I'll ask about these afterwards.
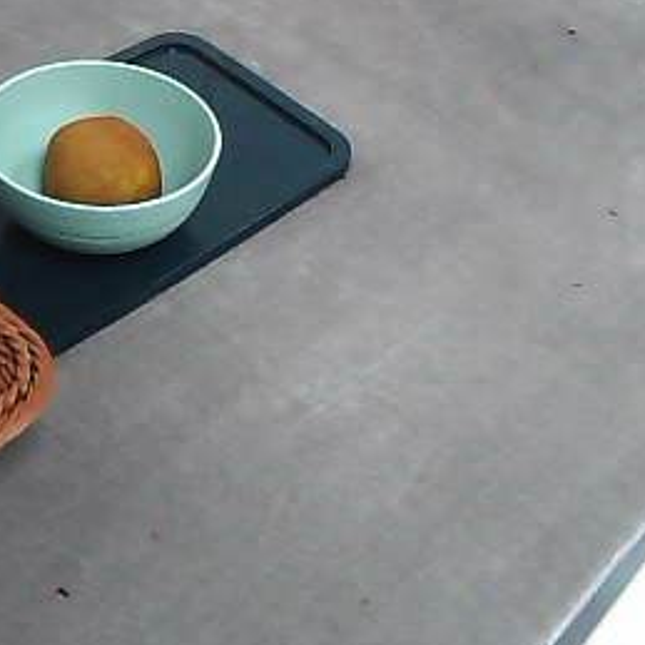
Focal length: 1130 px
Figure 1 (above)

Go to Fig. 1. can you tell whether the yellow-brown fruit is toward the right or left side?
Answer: left
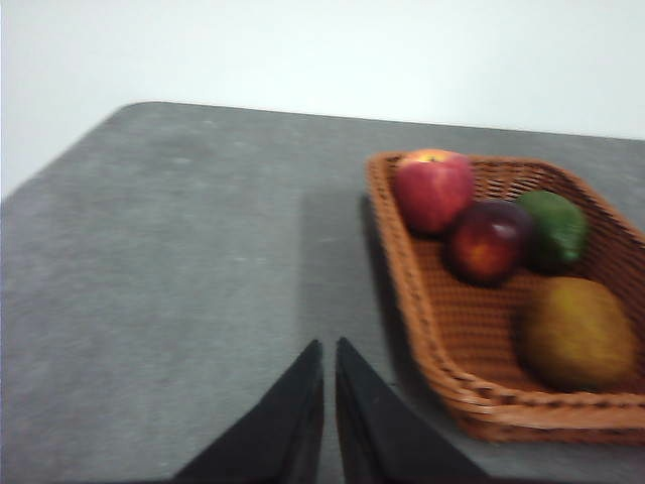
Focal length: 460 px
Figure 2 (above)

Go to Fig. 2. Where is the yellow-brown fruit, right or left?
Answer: right
